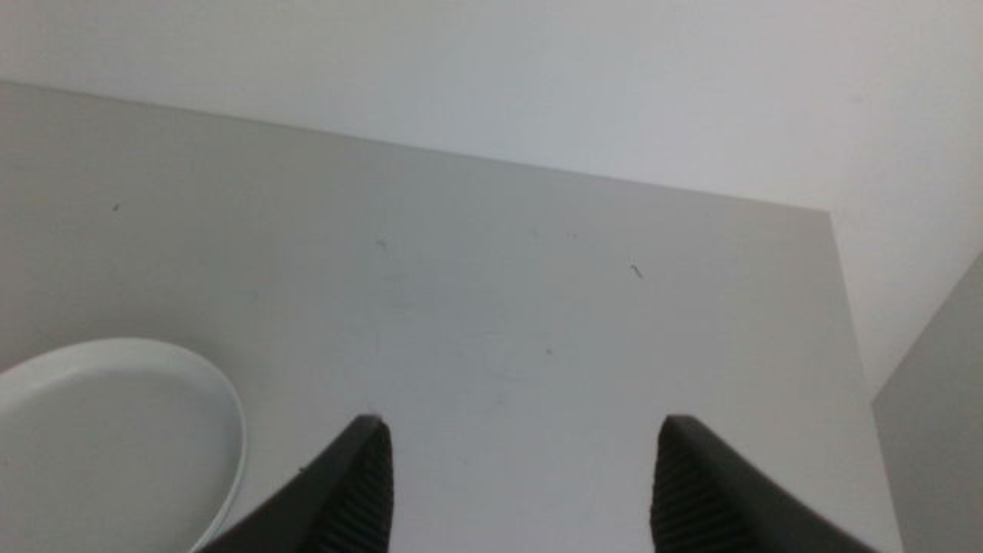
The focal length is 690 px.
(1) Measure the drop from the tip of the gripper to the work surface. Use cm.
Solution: 29.9
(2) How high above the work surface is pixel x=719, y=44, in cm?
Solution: 15.0
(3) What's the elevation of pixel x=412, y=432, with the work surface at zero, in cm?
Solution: 0.0
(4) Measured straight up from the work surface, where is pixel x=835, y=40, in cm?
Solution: 16.6
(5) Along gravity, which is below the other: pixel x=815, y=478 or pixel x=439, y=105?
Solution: pixel x=815, y=478
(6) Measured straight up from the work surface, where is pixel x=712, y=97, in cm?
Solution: 10.1
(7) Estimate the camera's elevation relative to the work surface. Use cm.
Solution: 40.5
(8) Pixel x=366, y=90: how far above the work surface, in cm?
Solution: 5.5
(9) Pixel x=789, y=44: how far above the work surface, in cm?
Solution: 15.8
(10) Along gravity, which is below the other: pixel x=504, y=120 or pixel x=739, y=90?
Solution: pixel x=504, y=120
